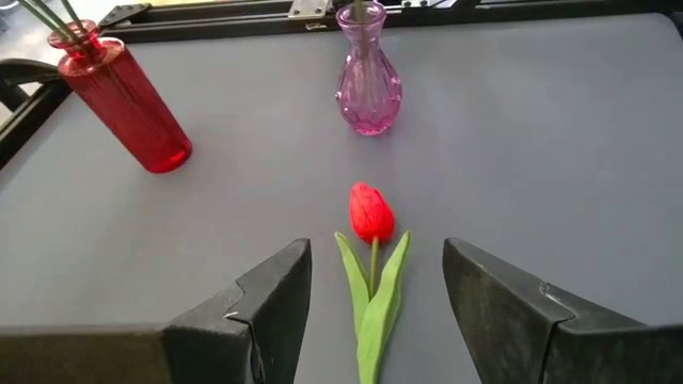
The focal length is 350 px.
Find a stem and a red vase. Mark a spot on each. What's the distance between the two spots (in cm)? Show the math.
Stem: at (376, 239), depth: about 24.9 cm
Red vase: at (100, 70), depth: about 25.5 cm
Difference in the image plane: about 24.0 cm
Depth difference = 25.5 - 24.9 = 0.6 cm
Total distance = sqrt(difference in the image plane^2 + depth difference^2) = sqrt(24.0^2 + 0.6^2) = 24.0 cm
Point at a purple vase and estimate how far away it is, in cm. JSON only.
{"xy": [368, 95], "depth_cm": 29.3}
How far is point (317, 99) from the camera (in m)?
0.375
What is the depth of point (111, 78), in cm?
26.2
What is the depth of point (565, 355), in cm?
5.5
